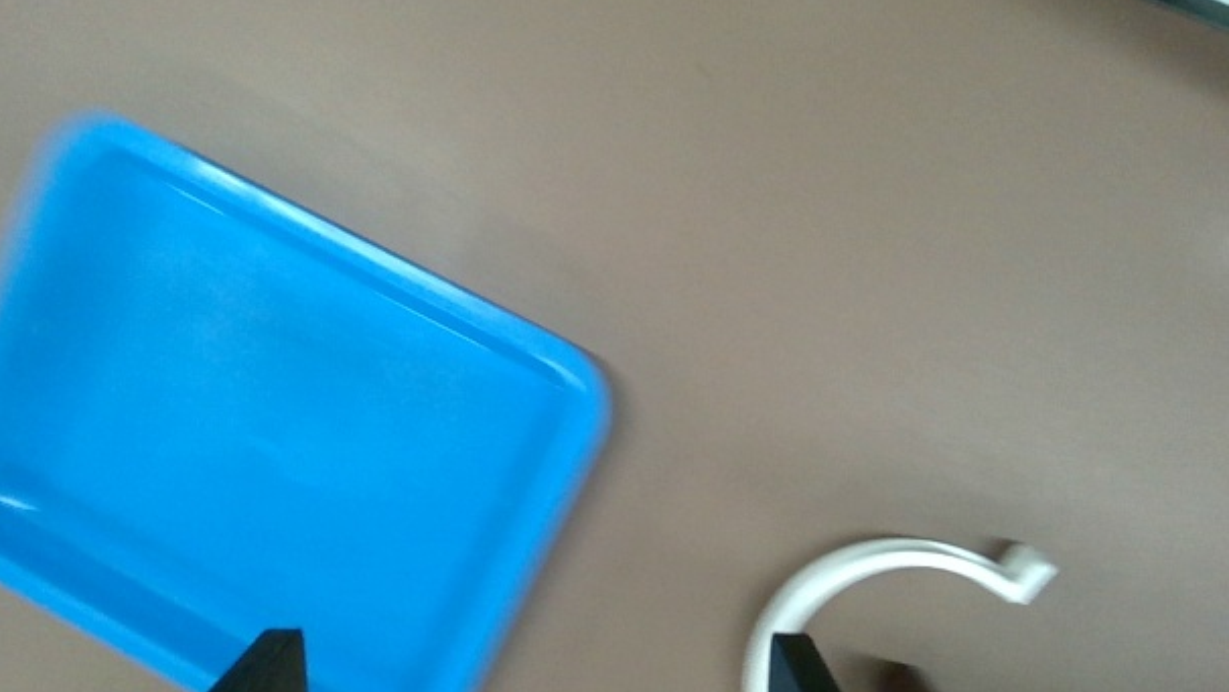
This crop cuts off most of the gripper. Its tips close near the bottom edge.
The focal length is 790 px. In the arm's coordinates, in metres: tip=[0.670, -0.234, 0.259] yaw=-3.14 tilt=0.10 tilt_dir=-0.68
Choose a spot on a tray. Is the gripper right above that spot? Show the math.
Tray: at (236, 433)
Spot straight below the gripper: (605, 479)
Gap right in the image: about -0.208 m
Gap up in the image: about 0.027 m
Image right, in the arm's axes = (cos(yaw), sin(yaw)) = (cos(-3.14), sin(-3.14)) = (-1.000, -0.002)
Image up, in the arm's axes = (-sin(yaw), cos(yaw)) = (0.002, -1.000)
Move = gap right * image right + gap up * image up = -0.208 * (-1.000, -0.002) + 0.027 * (0.002, -1.000) = (0.208, -0.027) m
Target = tip + move = (0.670, -0.234) + (0.208, -0.027) = (0.878, -0.261) m
Length of the move = sqrt(0.208^2 + (-0.027)^2) = 0.210 m
Lined up (within 0.02 m)? 0.210 >= 0.02, so no
